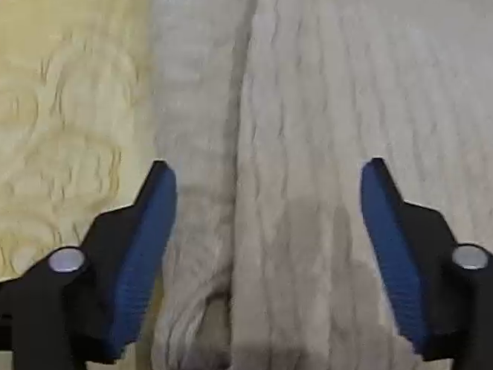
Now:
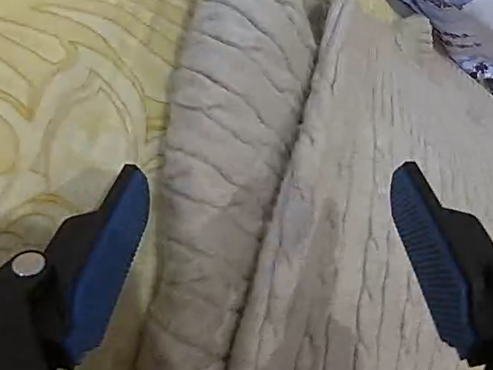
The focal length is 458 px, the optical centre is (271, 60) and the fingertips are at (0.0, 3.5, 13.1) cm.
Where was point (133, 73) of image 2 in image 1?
[117, 37]
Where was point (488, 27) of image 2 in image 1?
out of view
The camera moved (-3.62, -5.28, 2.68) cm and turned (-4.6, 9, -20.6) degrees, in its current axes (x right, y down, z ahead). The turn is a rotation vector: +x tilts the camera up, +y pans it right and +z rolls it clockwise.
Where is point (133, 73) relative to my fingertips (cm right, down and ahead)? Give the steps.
Same point in image 1: (117, 37)
Lens distortion: small
With the camera's turn undone = (117, 37) rotated by (4.6, -9, 20.6) degrees = (58, -73)
Disparity in y = -73 - 73 = -146 px
Pixels from centre = -73 - 60 = -133 px
Depth = (focal length * move down - pixels from centre * move ahead) / disparity = (458 * (-5.28) - (-133) * 2.68) / (-146) = (-2418.24 - (-356.44)) / (-146) = -2061.8 / (-146) = 14.1 cm
Right of the camera ~ -4.4 cm
Down from the camera ~ 0.4 cm
Offset = (right, down, depth) - fingertips = (-4.4, 0.4, 14.1) - (0.0, 3.5, 13.1) = (-4.4, -3.1, 1.0) cm
Would closing now pinch that exact spot? no
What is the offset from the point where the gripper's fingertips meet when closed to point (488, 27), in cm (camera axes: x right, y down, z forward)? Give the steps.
Same point in image 1: out of view, so can't triangulate
Estimated depth ~ 27.2 cm
Right of the camera ~ 14.0 cm
Down from the camera ~ -2.1 cm
Offset = (right, down, depth) - fingertips = (14.0, -2.1, 27.2) - (0.0, 3.5, 13.1) = (14.0, -5.6, 14.1) cm
Would closing now pinch that exact spot? no
